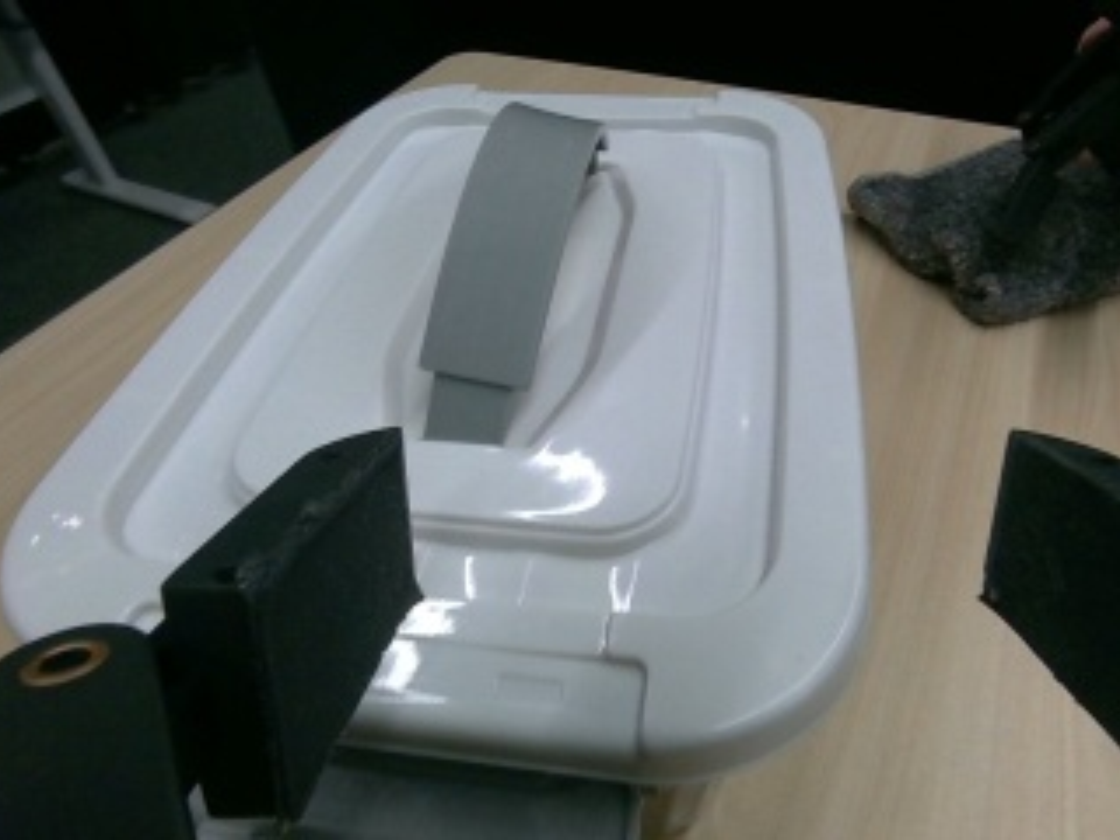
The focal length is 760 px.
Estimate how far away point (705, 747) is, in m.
0.117
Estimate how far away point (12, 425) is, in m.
0.357
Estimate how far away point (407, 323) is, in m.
0.197
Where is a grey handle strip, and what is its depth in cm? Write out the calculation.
Pixel: (537, 152)
Edges: (445, 260), (552, 292)
Span in the image = sqrt((552 - 445)^2 + (292 - 260)^2) = 112 px
True span: about 2.5 cm
Distance from the camera = focal length * true span / span in the image = 760 * 2.5 / 112 = 17.0 cm
